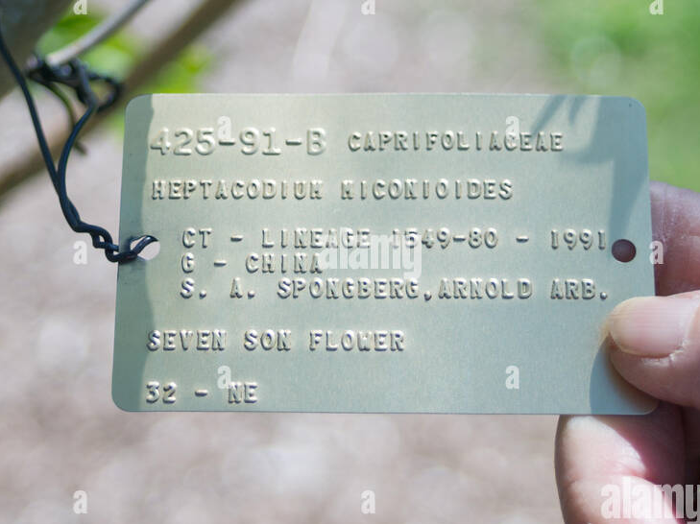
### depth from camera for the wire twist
19.5 centimetres

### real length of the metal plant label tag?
8.6 centimetres

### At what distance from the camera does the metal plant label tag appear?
20.0 centimetres

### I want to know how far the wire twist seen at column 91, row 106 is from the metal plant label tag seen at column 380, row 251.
5.2 centimetres

